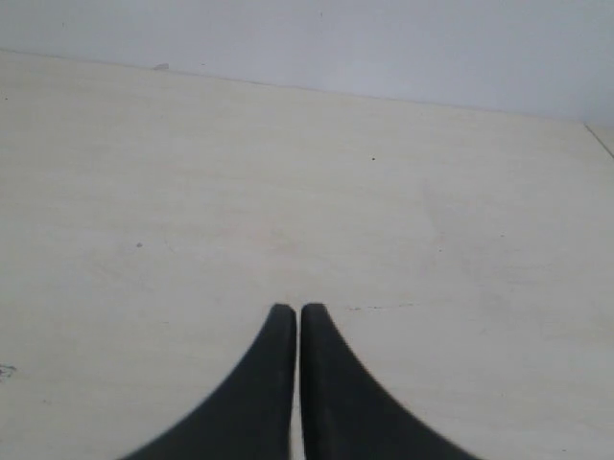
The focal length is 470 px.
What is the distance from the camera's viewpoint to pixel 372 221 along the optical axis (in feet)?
1.400

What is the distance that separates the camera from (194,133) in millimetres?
526

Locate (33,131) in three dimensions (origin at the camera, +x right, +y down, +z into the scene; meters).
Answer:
(-0.281, -0.082, 0.493)

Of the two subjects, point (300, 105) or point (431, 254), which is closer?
point (431, 254)

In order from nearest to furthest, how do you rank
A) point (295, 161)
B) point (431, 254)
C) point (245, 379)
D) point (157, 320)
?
point (245, 379) < point (157, 320) < point (431, 254) < point (295, 161)

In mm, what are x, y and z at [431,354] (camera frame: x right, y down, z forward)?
(83, 94, 314)

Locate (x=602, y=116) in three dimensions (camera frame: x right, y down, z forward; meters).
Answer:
(0.403, -0.129, 0.648)

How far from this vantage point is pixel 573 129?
25.32 inches

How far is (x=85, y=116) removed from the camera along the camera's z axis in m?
0.531

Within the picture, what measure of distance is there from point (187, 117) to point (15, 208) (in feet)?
0.725

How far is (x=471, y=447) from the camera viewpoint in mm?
265

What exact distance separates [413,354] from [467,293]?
0.262 feet

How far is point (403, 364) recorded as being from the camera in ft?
0.999

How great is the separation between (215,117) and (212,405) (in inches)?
20.47

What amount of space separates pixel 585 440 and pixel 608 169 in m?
0.389

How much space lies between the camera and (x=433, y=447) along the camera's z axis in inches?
2.43

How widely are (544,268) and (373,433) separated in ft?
1.258

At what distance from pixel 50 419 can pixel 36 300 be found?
0.301 ft

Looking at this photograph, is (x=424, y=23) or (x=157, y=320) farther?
(x=424, y=23)

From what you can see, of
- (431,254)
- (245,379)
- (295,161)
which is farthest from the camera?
(295,161)

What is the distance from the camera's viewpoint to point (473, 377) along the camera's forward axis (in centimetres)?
30.3

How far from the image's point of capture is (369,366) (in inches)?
11.85
